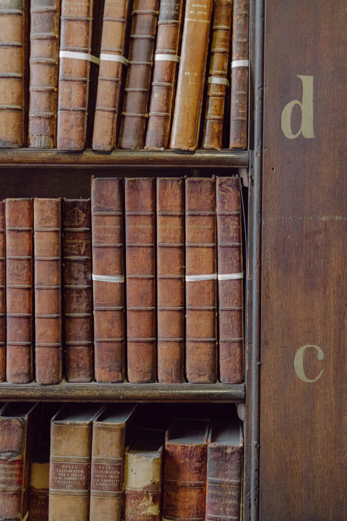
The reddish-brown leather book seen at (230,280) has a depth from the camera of 118.9 cm.
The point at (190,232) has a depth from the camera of 118.9 cm.
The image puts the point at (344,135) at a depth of 114.3 cm.
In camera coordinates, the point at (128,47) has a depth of 118.2 cm.
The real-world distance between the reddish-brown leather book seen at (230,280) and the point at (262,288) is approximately 6.3 cm.
